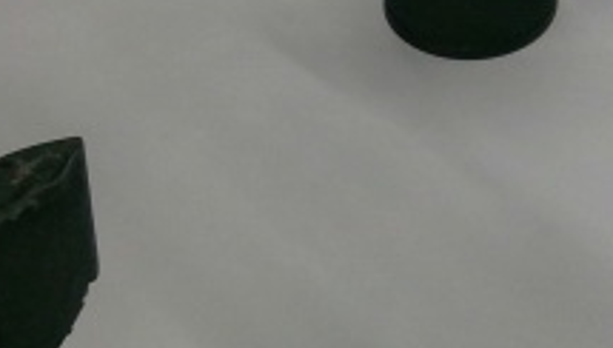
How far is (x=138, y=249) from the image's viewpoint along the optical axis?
0.245 metres

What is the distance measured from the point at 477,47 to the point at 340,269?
117 mm

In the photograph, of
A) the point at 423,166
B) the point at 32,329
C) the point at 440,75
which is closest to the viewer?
the point at 32,329

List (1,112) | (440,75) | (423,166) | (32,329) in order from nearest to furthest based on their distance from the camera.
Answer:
(32,329)
(423,166)
(440,75)
(1,112)

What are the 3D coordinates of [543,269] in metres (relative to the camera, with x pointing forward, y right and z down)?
(0.211, 0.081, 0.032)

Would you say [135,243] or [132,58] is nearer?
[135,243]

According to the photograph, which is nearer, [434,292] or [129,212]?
[434,292]

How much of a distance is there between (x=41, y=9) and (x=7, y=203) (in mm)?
321

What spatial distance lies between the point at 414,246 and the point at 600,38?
13.3 centimetres

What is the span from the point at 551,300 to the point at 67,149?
17.2 cm

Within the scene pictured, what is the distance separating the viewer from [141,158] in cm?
27.2

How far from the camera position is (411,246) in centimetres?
22.5

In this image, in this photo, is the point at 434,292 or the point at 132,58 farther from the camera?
the point at 132,58

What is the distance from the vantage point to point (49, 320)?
0.075 meters

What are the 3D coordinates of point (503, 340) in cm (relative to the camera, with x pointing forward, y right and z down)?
(20.0, 6.3, 5.3)

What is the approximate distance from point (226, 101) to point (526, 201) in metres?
0.138

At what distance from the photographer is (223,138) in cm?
27.1

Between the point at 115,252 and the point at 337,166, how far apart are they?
0.303 feet

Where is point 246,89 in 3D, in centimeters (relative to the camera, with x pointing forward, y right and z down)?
(28.6, -2.7, -3.9)

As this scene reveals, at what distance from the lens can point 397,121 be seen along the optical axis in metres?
0.259

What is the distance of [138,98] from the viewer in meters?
0.295

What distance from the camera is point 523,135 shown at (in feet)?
0.801

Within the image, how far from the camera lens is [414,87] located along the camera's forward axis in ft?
0.882
